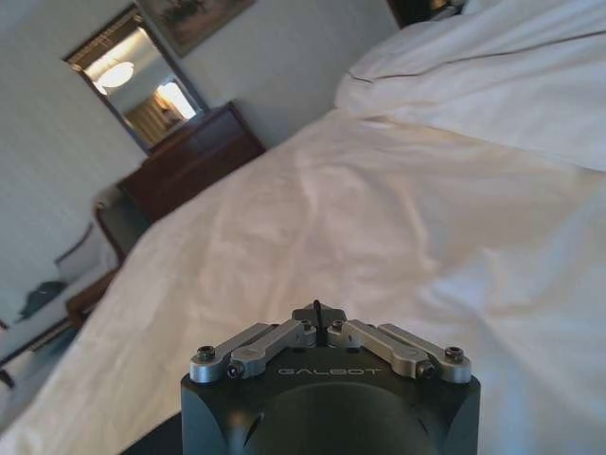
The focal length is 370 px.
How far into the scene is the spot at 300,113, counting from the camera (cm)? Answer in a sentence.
The distance between the lens and the spot at 300,113 is 340.3 cm.
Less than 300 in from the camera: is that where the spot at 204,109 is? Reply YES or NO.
YES
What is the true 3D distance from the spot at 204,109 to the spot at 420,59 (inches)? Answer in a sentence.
A straight line from the spot at 204,109 to the spot at 420,59 would be 110.0 in long.
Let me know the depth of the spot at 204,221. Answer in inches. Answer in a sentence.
In this image, the depth of the spot at 204,221 is roughly 44.5 in.
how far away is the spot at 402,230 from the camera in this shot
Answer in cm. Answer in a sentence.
The camera sees the spot at 402,230 at a depth of 47.7 cm.
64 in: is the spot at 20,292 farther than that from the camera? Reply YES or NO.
YES
